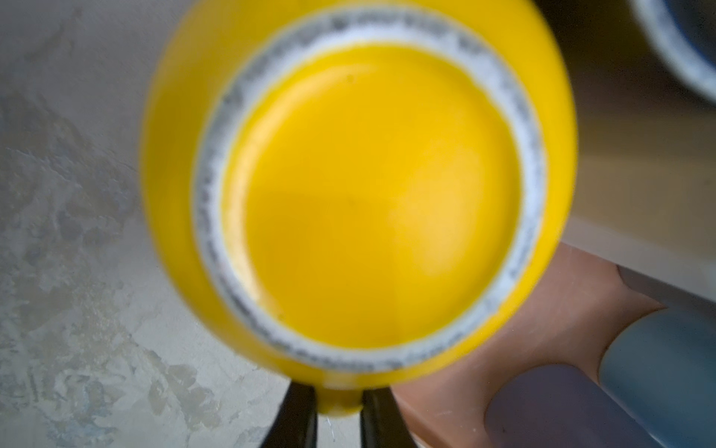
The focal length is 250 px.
For my depth test, please say which of the spot at <105, 251> and the spot at <593, 213> is the farther object. Answer: That's the spot at <105, 251>.
i need the depth for the spot at <527, 422> Answer: Maybe 0.165 meters.
Along the optical axis, what's the offset from the spot at <75, 41> to the spot at <594, 434>? Answer: About 0.034 meters further away.
Length of the straight line joining the spot at <105, 251> and the spot at <75, 41>? Answer: ~0.098 meters
